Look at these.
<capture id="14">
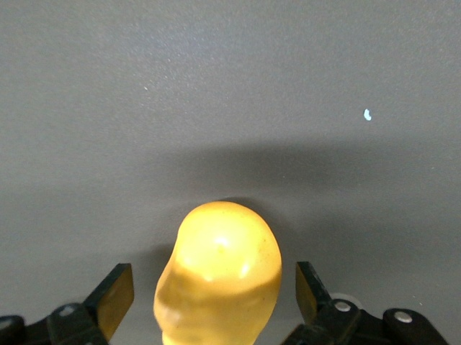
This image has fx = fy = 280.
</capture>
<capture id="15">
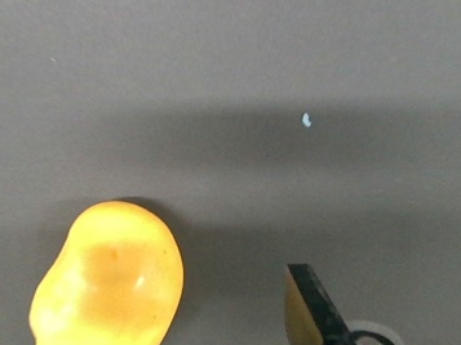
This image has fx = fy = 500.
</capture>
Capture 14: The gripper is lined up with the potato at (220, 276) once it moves 0 centimeters to the right and 2 centimeters up.
